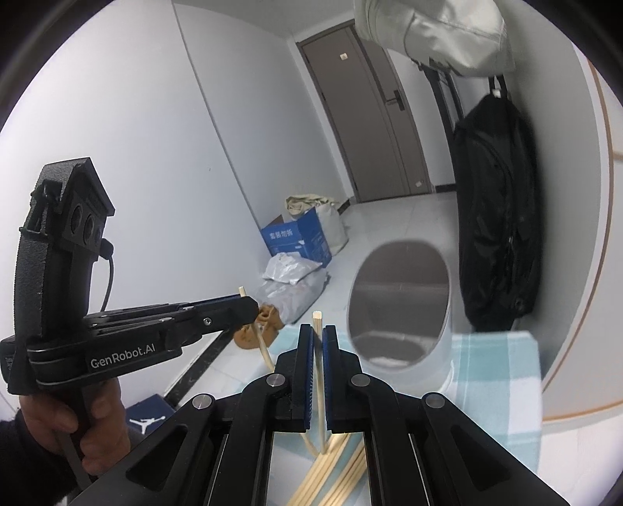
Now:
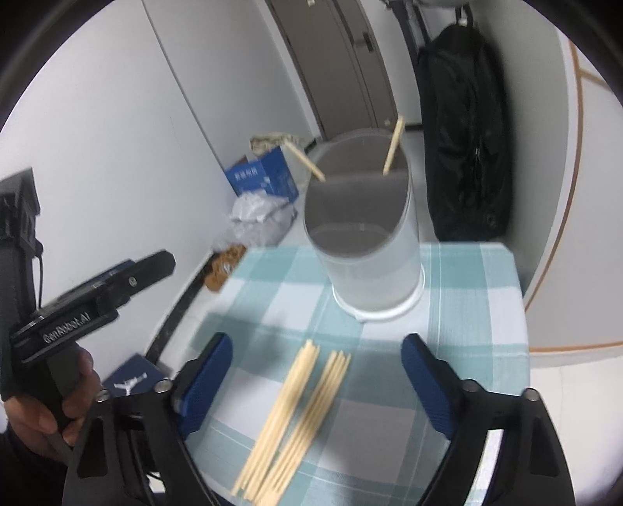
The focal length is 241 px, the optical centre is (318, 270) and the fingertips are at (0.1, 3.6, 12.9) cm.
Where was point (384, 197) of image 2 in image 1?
[426, 309]
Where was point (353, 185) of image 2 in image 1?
[398, 295]
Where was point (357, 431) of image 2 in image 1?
out of view
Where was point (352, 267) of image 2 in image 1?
[390, 377]
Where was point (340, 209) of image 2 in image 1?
[380, 315]
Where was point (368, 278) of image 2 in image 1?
[404, 383]
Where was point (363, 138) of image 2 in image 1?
[408, 244]
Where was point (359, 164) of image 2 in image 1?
[403, 270]
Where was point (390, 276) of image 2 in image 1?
[424, 380]
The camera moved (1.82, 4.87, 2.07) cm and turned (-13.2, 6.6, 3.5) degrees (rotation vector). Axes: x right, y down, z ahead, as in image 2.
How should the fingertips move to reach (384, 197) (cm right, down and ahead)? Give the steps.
Same point in image 1: (426, 309)
Lens distortion: too large to triangulate
Depth ≈ 21.4 cm
Right of the camera ≈ 6.3 cm
Down from the camera ≈ -6.9 cm
From the fingertips = (right, down, depth) - fingertips = (6.3, -6.9, 21.4) - (0.1, 3.6, 12.9) = (6.2, -10.5, 8.5) cm
Between the fingers? no
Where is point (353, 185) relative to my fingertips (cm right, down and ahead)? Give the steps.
Same point in image 1: (398, 295)
Lens distortion: too large to triangulate
Depth ≈ 22.4 cm
Right of the camera ≈ 3.4 cm
Down from the camera ≈ -8.4 cm
From the fingertips = (right, down, depth) - fingertips = (3.4, -8.4, 22.4) - (0.1, 3.6, 12.9) = (3.3, -12.0, 9.5) cm
Between the fingers? no
